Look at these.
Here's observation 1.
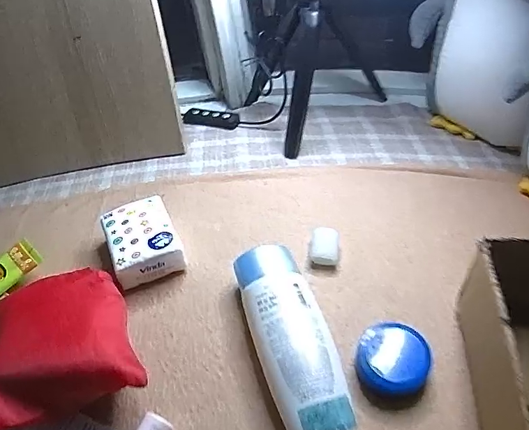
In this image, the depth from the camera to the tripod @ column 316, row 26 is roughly 16in.
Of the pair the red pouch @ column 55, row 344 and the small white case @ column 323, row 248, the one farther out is the small white case.
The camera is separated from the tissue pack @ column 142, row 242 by 13in.
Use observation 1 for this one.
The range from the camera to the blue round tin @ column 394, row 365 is 10in.
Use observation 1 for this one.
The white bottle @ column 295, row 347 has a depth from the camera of 10in.
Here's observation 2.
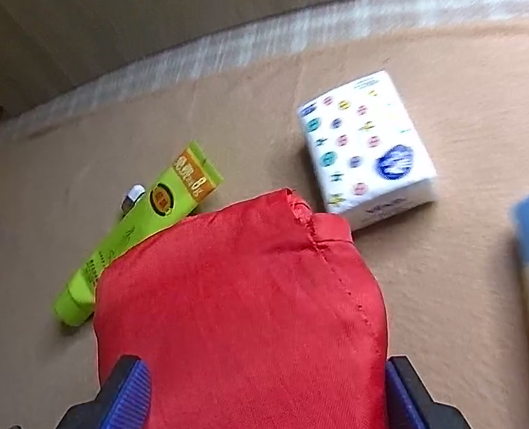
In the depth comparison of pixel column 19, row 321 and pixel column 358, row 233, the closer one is pixel column 358, row 233.
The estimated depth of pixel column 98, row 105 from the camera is 17in.
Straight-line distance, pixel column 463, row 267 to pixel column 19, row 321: 15in.
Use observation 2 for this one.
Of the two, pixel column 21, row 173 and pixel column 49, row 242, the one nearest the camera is pixel column 49, row 242.
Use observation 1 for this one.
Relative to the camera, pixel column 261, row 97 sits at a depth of 21in.
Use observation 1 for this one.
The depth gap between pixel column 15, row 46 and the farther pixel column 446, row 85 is 3in.
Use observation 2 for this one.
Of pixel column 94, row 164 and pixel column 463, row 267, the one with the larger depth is pixel column 94, row 164.
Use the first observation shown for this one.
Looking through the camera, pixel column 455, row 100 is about 18in away.
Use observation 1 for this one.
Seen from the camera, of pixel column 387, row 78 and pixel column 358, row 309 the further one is pixel column 387, row 78.
